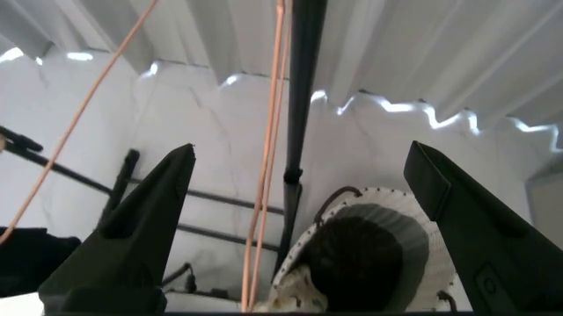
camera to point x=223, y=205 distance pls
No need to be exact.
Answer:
I'd estimate 116 cm.
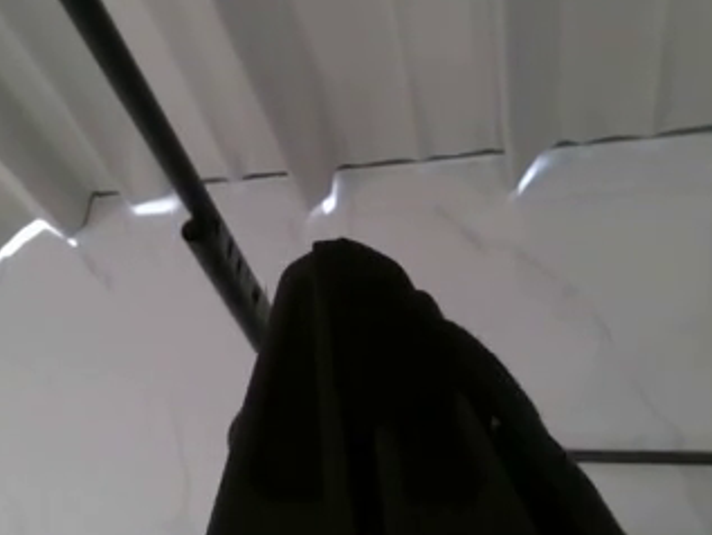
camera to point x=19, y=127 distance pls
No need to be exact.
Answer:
I'd estimate 140 cm.
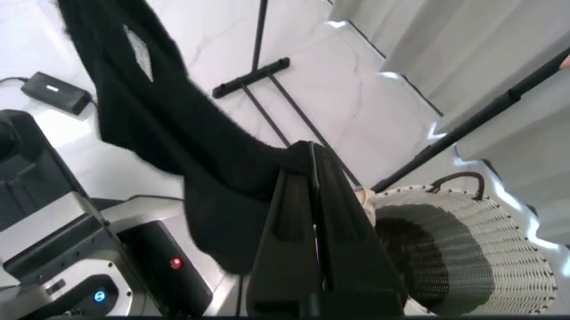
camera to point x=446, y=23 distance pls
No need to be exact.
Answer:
I'd estimate 120 cm.
